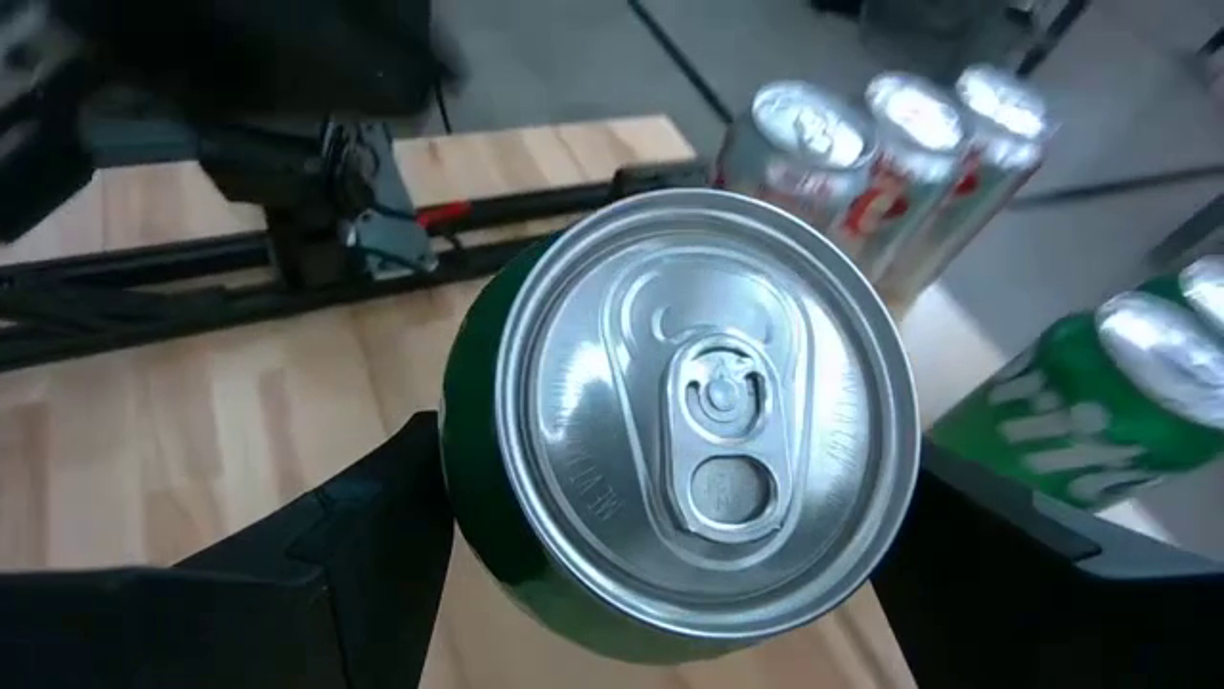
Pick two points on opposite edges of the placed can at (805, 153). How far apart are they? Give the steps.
True size ~ 6.1 cm
Edges: (732, 123), (868, 180)
Size in pixels = sqrt((868 - 732)**2 + (180 - 123)**2) = 147 px
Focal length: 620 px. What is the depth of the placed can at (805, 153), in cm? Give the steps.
Depth = focal length * true size / size in pixels = 620 * 6.1 / 147 = 25.7 cm
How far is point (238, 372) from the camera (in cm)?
42.8
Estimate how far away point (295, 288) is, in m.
0.457
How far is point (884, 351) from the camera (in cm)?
8.1
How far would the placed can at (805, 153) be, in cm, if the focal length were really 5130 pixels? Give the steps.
Depth = focal length * true size / size in pixels = 5130 * 6.1 / 147 = 212.9 cm
